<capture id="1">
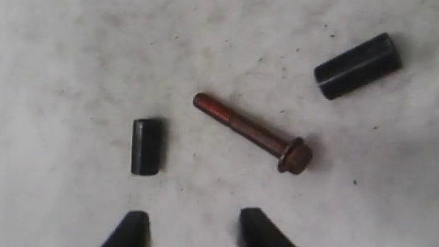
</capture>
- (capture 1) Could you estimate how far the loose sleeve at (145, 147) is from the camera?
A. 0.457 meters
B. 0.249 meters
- B. 0.249 meters
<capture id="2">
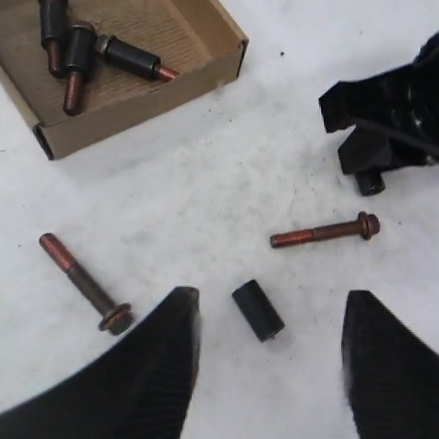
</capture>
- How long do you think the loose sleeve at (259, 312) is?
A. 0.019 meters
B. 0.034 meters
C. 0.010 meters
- B. 0.034 meters
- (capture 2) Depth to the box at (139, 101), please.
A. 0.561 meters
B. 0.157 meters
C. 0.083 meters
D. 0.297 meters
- D. 0.297 meters
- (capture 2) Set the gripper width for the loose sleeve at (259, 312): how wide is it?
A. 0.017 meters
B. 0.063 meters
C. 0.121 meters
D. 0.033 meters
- A. 0.017 meters
